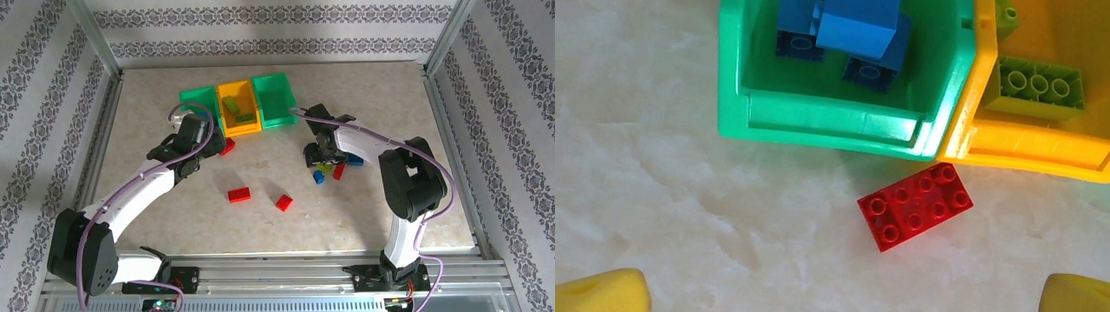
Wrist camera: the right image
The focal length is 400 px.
Query: Please work out how wide the red brick near (919, 204) is. (Unit: inches) Answer in a sentence.
Result: That'd be about 1.2 inches.
Query: Depth to the orange-yellow bin near (1049, 156), please. (Unit: inches) Answer in a sentence.
Result: It's about 9.1 inches away.
Query: How far is the red brick near (919, 204) from where the picture was taken? (Unit: inches) Tell me briefly.
Result: Approximately 8.9 inches.
